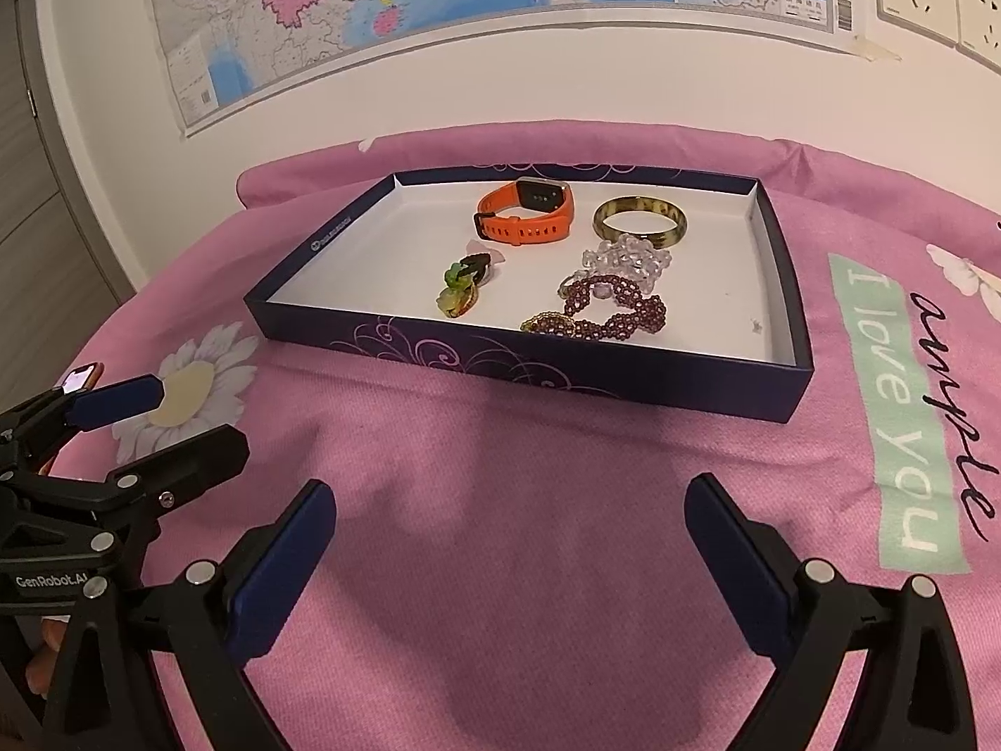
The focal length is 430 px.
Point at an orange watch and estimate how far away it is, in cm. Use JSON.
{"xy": [534, 194], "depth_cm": 29.3}
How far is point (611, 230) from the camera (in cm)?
24.9
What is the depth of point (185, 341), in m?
0.27
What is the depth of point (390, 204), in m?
0.34
